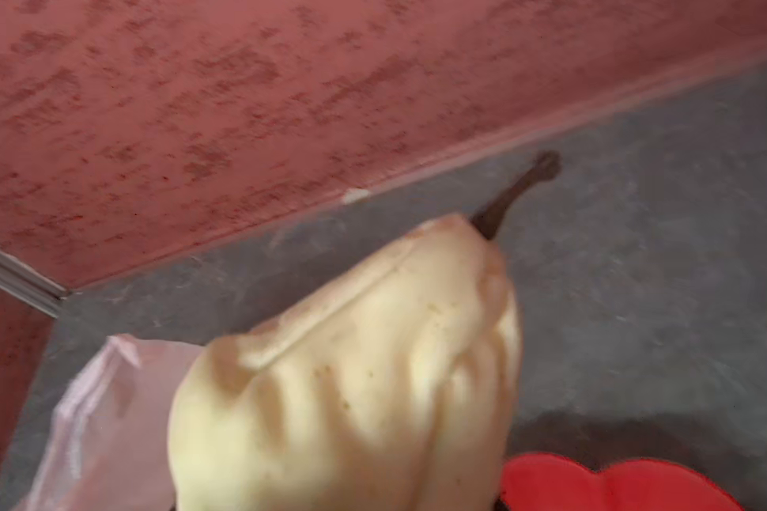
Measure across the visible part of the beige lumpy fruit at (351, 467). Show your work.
True size ≈ 5.1 cm
Endpoints: (171, 467), (500, 467)
Size in pixels = 500 - 171 = 329 px
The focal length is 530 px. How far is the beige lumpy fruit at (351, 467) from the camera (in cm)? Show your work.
Distance from the camera = focal length × true size / size in pixels = 530 × 5.1 / 329 = 8.2 cm
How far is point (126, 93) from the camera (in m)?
0.577
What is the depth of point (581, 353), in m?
0.426
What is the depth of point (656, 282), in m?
0.425
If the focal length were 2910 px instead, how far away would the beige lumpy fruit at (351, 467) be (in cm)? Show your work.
Distance from the camera = focal length × true size / size in pixels = 2910 × 5.1 / 329 = 45.1 cm
